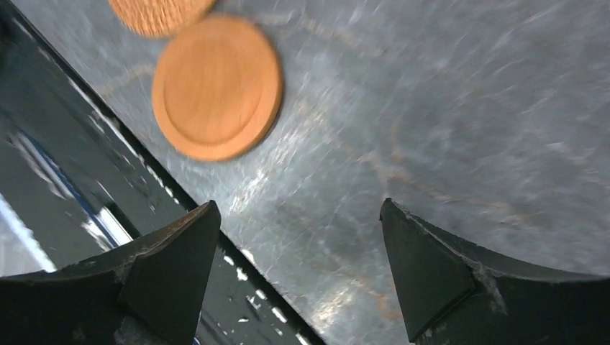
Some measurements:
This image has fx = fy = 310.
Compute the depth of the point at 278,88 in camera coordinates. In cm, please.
18.2 cm
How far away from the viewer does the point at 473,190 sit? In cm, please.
15.9 cm
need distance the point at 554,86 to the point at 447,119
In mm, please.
50 mm
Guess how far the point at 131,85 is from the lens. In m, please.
0.216 m
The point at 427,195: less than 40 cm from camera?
Yes
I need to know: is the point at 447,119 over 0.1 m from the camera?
Yes
